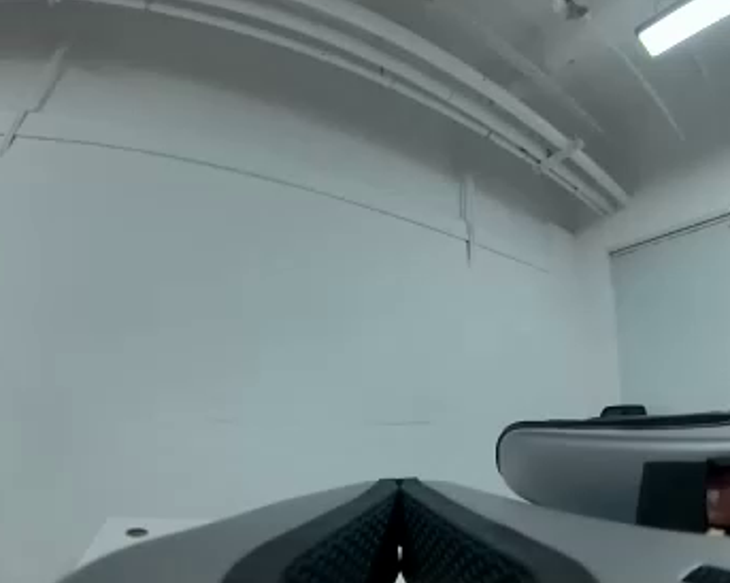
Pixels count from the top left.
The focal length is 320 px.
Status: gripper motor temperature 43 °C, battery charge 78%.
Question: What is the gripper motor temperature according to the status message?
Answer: The gripper motor temperature is 43 °C.

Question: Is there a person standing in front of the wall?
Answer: No, nobody is there.

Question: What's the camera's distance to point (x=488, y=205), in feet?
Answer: Maybe 7 feet.

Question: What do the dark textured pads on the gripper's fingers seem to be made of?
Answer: They look like they are made of rubber or a similar soft plastic.

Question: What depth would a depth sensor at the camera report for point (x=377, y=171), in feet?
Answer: 6 feet, roughly.

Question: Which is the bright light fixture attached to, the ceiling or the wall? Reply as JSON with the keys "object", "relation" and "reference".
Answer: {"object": "light fixture", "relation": "on", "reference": "ceiling"}

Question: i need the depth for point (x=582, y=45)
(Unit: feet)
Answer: The depth is 6 feet.

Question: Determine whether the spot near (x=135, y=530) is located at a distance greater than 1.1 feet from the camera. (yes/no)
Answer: yes

